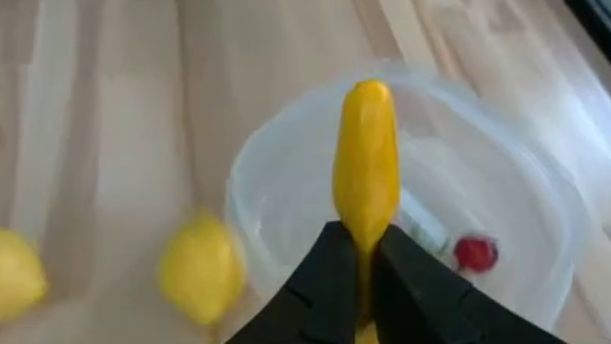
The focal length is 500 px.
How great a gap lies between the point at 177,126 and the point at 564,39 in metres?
0.332

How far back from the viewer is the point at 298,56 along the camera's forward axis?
368 millimetres

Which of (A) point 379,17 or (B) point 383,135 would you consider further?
(A) point 379,17

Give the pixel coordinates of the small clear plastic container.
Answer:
(530,217)

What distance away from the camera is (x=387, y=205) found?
0.099 m

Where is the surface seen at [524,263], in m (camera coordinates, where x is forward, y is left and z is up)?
(0.292, -0.130, -0.054)

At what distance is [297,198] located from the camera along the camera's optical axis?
0.969 ft

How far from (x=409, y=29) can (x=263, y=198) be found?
207 millimetres

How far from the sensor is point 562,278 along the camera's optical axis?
242mm

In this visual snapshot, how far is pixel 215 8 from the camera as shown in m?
0.384

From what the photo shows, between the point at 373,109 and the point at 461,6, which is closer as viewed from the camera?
the point at 373,109

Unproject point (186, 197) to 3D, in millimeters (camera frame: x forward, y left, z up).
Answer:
(293, 68, -14)

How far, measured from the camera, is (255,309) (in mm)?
261

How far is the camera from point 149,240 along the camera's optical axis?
276 mm

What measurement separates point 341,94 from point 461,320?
0.244 metres

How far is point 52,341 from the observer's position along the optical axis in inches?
9.55

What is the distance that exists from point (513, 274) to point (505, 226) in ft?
0.101

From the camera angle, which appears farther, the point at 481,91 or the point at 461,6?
the point at 461,6
